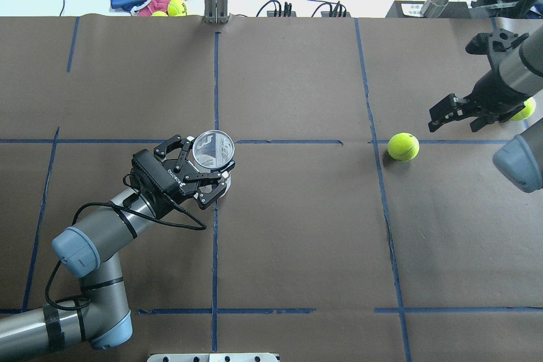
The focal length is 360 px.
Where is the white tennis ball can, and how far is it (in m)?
(213, 148), 0.745 m
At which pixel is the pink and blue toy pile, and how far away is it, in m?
(137, 8), 1.164 m
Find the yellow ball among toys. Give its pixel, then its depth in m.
(175, 8), 1.116 m
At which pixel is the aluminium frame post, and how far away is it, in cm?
(215, 11), 99.0 cm
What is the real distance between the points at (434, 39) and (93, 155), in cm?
99.0
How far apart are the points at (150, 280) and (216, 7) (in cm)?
73.6
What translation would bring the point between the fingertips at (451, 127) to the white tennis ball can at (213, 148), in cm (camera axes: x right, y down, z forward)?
-49.0, 4.3, 0.6
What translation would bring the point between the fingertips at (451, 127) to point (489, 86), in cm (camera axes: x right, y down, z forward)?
-2.7, -4.6, -14.4
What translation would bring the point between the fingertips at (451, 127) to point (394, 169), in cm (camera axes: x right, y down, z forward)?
-5.3, 8.1, 13.3
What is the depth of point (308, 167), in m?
0.874
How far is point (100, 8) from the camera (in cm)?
119.1
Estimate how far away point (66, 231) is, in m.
0.546
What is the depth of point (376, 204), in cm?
84.3
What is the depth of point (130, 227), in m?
0.565
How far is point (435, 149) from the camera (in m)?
0.894
